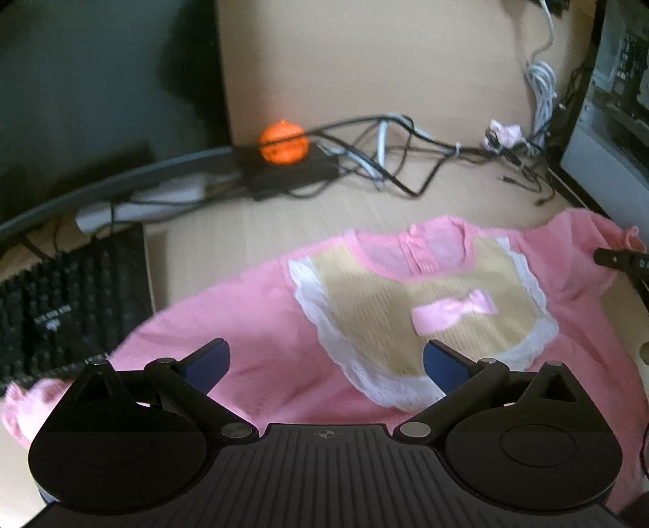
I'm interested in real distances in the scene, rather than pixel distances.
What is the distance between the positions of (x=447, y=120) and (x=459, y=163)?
6.9 cm

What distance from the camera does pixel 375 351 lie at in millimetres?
213

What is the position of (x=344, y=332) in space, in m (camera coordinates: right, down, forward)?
(0.014, 0.047, 0.224)

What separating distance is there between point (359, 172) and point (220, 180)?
17.4 cm

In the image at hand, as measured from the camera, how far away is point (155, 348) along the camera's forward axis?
0.190 metres

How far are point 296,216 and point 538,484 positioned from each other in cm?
31.3

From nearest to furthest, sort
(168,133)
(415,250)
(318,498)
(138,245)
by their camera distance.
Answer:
(318,498), (168,133), (138,245), (415,250)

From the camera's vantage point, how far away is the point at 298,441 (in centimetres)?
5.7

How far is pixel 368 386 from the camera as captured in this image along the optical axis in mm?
195

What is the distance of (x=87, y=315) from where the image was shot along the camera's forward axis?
0.196m

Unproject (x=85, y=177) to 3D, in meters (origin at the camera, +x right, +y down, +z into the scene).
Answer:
(-0.206, -0.078, 0.192)

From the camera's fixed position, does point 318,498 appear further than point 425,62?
No

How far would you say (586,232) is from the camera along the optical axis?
0.287m

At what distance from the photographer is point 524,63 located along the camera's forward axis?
1.051 feet

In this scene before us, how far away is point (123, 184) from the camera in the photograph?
20.9 cm

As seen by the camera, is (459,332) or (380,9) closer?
(459,332)

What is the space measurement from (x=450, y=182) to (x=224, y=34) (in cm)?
33.7

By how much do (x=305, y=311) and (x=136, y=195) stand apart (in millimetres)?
245

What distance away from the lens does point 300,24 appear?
25.5 cm

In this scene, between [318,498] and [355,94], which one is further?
[355,94]

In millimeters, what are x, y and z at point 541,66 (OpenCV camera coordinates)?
(334, -313, 301)

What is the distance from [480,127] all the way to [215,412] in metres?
0.511

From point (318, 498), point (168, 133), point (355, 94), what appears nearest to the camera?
point (318, 498)
